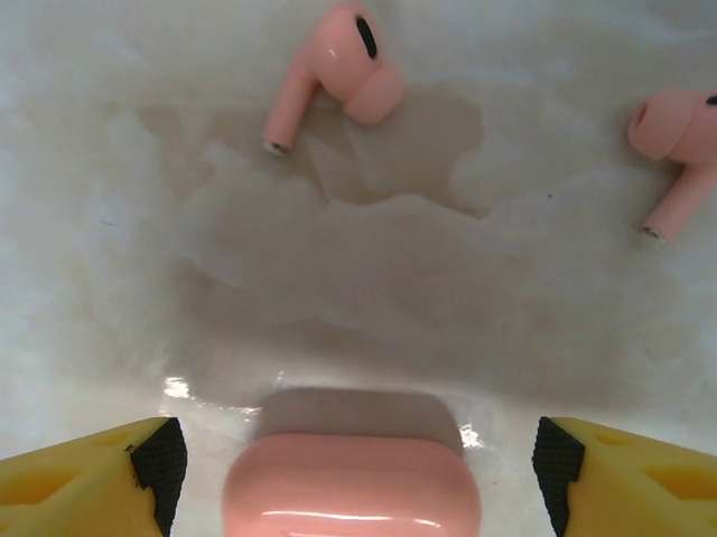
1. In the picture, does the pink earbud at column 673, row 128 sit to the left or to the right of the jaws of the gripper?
Right.
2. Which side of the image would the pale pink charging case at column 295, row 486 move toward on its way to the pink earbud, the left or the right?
Right.
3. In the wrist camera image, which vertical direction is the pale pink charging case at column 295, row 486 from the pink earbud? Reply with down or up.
Down.
